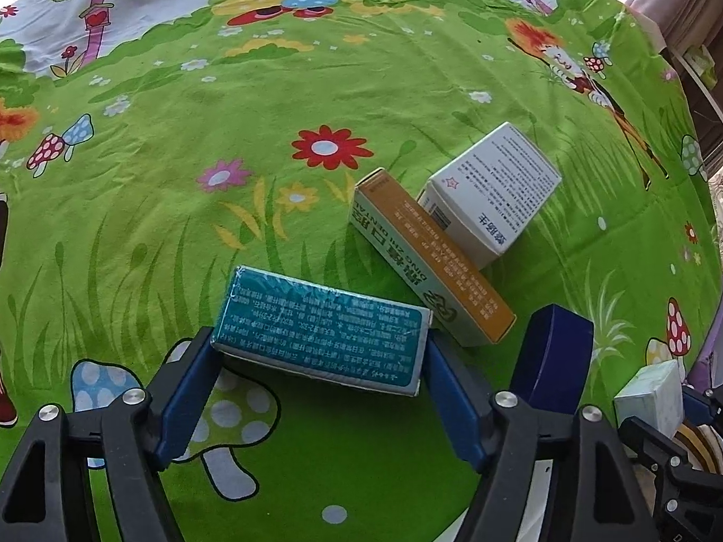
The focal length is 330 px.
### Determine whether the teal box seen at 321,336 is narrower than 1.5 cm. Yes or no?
No

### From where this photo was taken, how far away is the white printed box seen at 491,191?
11.3 cm

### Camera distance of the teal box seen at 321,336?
10.1 cm

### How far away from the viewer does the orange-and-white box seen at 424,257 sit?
11.1 cm

